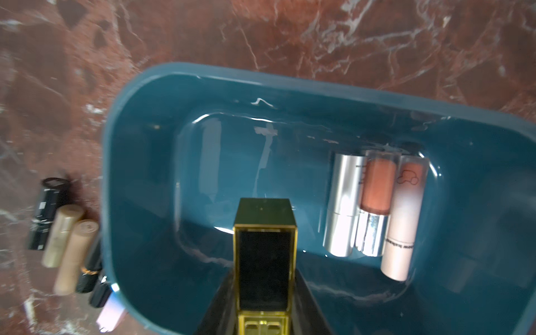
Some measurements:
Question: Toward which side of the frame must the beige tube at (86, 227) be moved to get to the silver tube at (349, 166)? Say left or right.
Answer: Right.

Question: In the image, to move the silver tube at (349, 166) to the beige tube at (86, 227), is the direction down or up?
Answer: Down.

